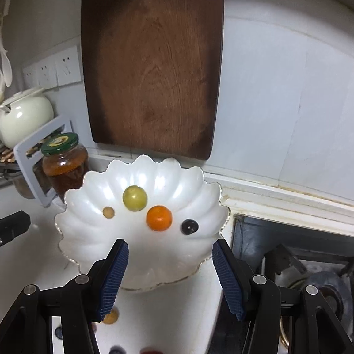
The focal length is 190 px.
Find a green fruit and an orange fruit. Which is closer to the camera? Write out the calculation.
Green fruit: pixel (134, 198), depth ≈ 34.4 cm
Orange fruit: pixel (159, 217), depth ≈ 31.2 cm
Comparison: 31.2 < 34.4
Closer to the camera: orange fruit
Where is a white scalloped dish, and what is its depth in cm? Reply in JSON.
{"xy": [94, 235], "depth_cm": 31.4}
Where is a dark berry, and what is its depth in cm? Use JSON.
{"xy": [190, 226], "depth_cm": 30.9}
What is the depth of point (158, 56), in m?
0.248
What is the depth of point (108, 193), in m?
0.378
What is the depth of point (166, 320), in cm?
21.8
